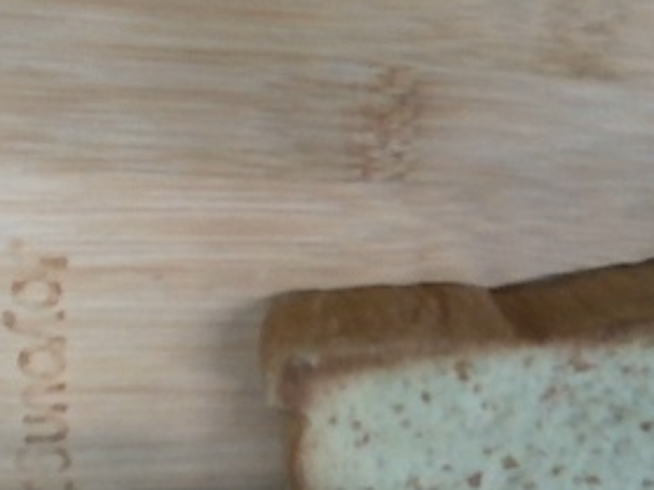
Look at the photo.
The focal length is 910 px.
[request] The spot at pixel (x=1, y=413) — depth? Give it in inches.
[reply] 6.1
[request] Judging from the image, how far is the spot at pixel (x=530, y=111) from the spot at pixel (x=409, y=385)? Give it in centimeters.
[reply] 4.8
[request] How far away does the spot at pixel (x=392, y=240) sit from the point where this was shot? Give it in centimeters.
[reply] 15.3
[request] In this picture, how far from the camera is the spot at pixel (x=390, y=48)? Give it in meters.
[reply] 0.138
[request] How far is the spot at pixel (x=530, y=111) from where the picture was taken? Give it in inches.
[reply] 5.7
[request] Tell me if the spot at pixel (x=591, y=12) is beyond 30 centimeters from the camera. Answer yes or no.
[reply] No.
